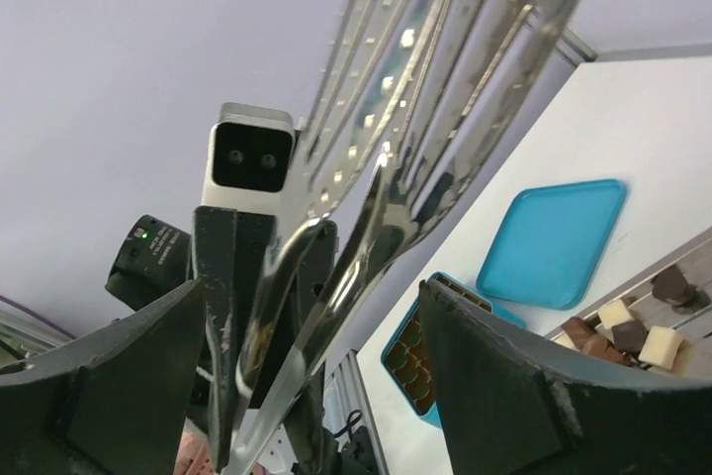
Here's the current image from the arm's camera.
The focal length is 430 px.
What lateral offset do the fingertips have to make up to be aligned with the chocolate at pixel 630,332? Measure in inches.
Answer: Right by 12.3 in
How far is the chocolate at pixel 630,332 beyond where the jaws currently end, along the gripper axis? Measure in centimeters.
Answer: Approximately 11.2 cm
